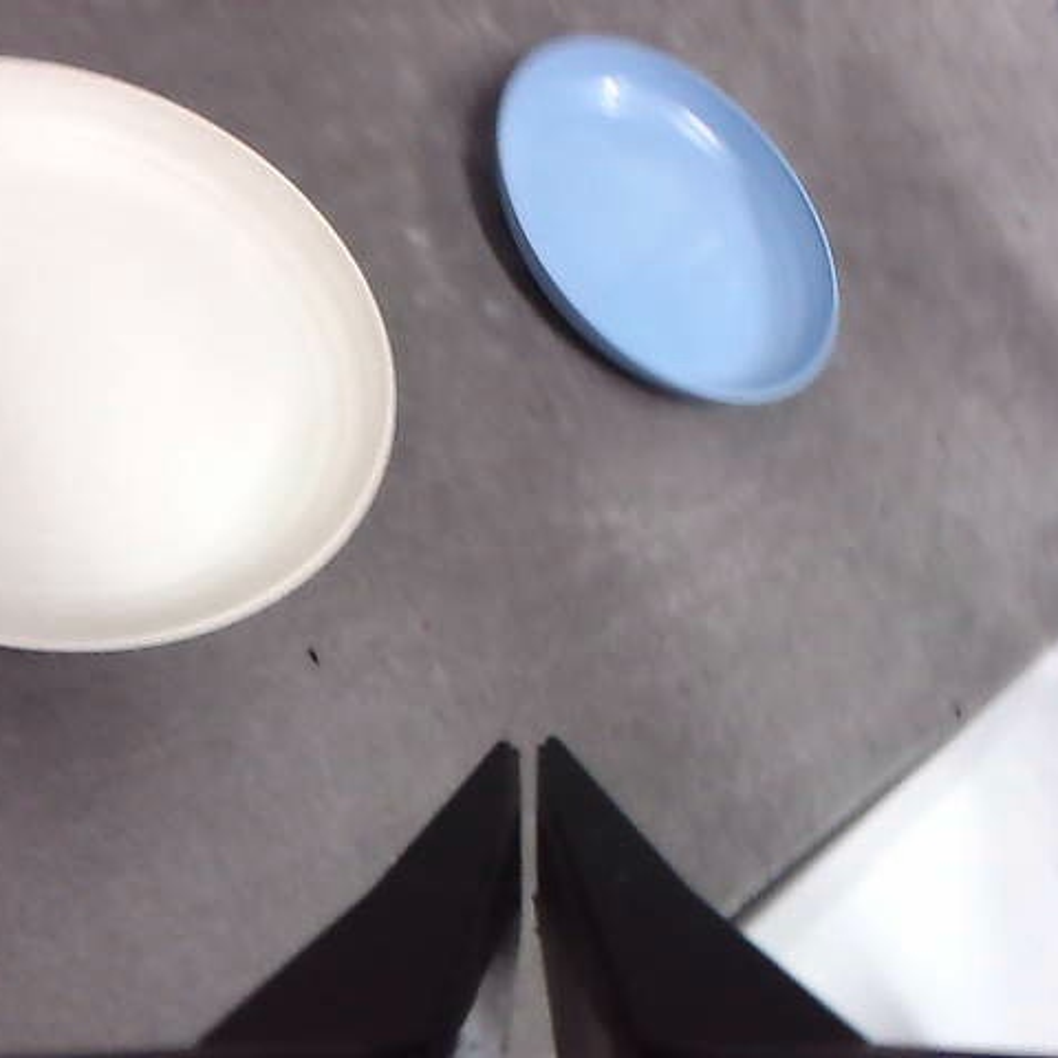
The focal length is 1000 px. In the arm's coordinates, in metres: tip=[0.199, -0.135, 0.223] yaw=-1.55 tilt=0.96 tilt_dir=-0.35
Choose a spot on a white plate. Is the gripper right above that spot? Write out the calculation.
White plate: at (104, 386)
Where the gripper would land: (204, 952)
Gap right in the image ≈ -0.060 m
Gap up in the image ≈ 0.165 m
Image right, in the arm's axes = (cos(yaw), sin(yaw)) = (cos(-1.55), sin(-1.55)) = (0.021, -1.000)
Image up, in the arm's axes = (-sin(yaw), cos(yaw)) = (1.000, 0.021)
Move = gap right × image right + gap up × image up = -0.060 × (0.021, -1.000) + 0.165 × (1.000, 0.021) = (0.164, 0.063) m
Target = tip + move = (0.199, -0.135) + (0.164, 0.063) = (0.363, -0.072) m
Length of the move = √(0.164² + 0.063²) = 0.176 m
Lined up (within 0.02 m)? 0.176 ≥ 0.02, so no
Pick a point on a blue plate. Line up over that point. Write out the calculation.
Blue plate: at (662, 221)
Where the gripper would land: (204, 952)
Gap right in the image ≈ 0.170 m
Gap up in the image ≈ 0.346 m
Image right, in the arm's axes = (cos(yaw), sin(yaw)) = (cos(-1.55), sin(-1.55)) = (0.021, -1.000)
Image up, in the arm's axes = (-sin(yaw), cos(yaw)) = (1.000, 0.021)
Move = gap right × image right + gap up × image up = 0.170 × (0.021, -1.000) + 0.346 × (1.000, 0.021) = (0.350, -0.163) m
Target = tip + move = (0.199, -0.135) + (0.350, -0.163) = (0.549, -0.298) m
Length of the move = √(0.350² + (-0.163)²) = 0.386 m
Lined up to begin with (within 0.02 m)? 0.386 ≥ 0.02, so no
